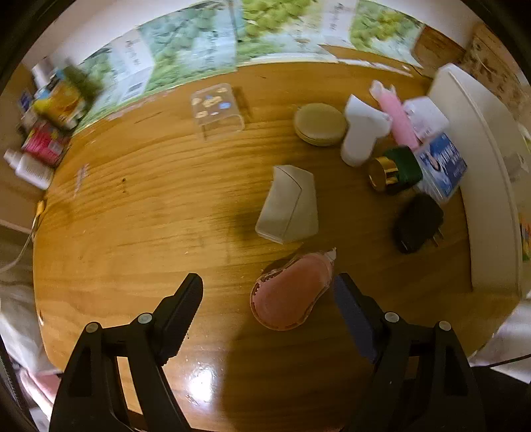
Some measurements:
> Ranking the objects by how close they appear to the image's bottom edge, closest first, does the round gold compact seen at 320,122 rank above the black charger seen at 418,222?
No.
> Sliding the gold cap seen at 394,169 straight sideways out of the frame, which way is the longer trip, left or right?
Left.
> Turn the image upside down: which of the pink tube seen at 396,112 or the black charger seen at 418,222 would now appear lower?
The pink tube.
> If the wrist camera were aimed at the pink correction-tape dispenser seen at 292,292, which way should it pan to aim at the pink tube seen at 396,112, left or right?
Right.
